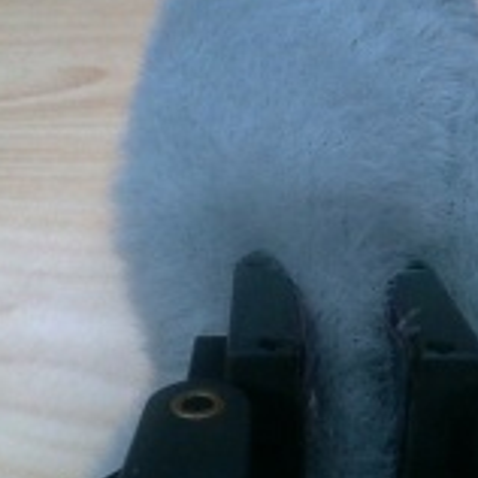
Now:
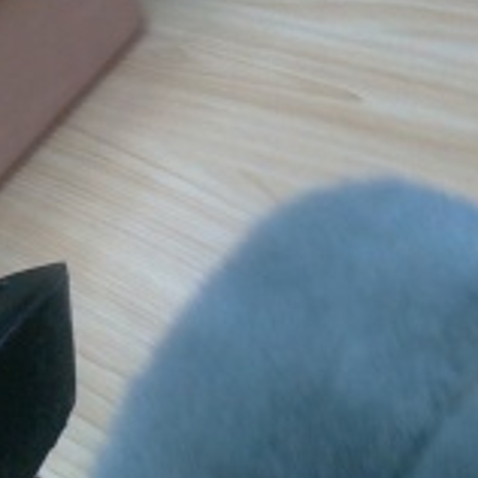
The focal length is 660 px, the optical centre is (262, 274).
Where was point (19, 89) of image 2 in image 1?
out of view
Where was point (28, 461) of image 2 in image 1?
on the gripper
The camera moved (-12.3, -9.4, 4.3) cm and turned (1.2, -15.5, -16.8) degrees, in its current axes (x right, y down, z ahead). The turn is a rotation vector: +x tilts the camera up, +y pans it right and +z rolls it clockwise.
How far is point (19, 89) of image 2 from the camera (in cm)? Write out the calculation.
In image 1: out of view, so can't triangulate
Depth by eye ≈ 28.3 cm
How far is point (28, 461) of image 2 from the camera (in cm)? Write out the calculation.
In image 1: it moves with the camera, so can't triangulate
Depth by eye ≈ 8.2 cm
